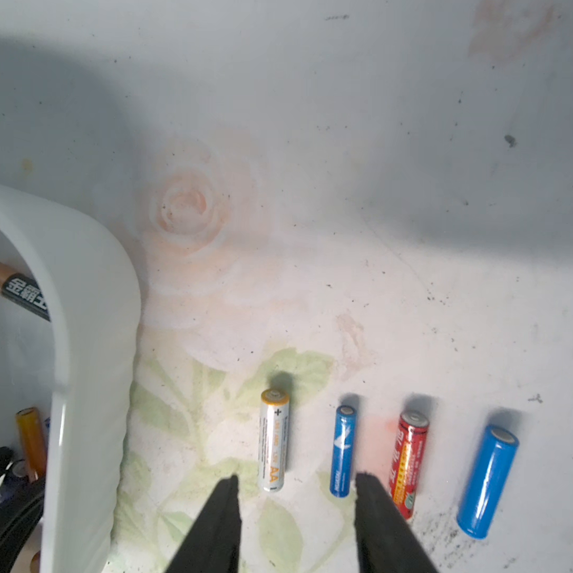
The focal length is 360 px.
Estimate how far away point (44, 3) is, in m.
0.17
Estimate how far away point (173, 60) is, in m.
0.16
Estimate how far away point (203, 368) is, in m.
0.19
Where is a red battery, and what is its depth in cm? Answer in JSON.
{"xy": [411, 436], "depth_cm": 16.4}
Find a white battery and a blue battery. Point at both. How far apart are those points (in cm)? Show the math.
White battery: pixel (274, 418), depth ≈ 17.4 cm
Blue battery: pixel (499, 445), depth ≈ 15.9 cm
Difference in the image plane ≈ 10.1 cm
Depth difference = 17.4 − 15.9 = 1.5 cm
Total distance = √(difference in the image plane² + depth difference²) = √(10.1² + 1.5²) = 10.2 cm
